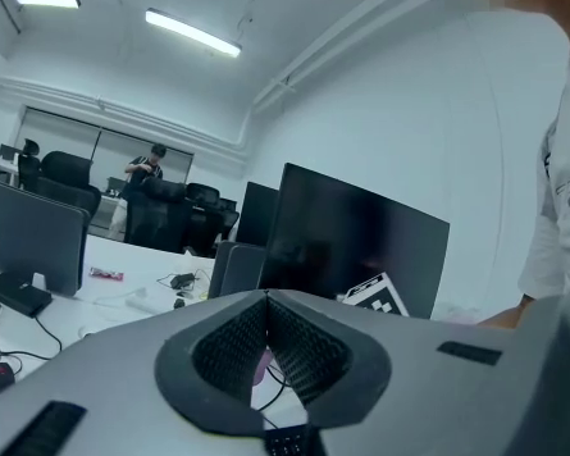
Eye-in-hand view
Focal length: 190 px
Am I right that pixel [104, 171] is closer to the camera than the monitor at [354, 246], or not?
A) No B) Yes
A

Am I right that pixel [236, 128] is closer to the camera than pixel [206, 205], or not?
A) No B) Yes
A

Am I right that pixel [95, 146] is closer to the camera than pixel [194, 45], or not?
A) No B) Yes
A

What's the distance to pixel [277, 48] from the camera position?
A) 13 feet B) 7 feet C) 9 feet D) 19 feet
B

